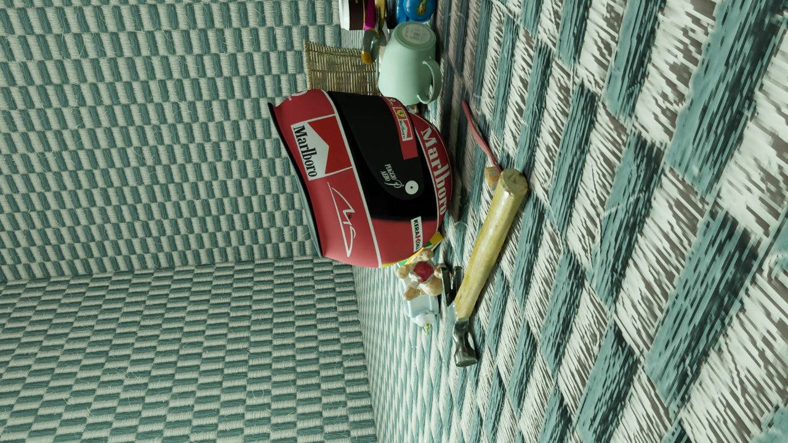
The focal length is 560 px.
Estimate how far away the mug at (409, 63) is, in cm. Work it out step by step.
Endpoints: (409, 21), (409, 105)
Real span ≈ 12.7 cm
Span in pixels = 105 - 21 = 84 px
Depth = focal length * real span / span in pixels = 560 * 12.7 / 84 = 84.7 cm
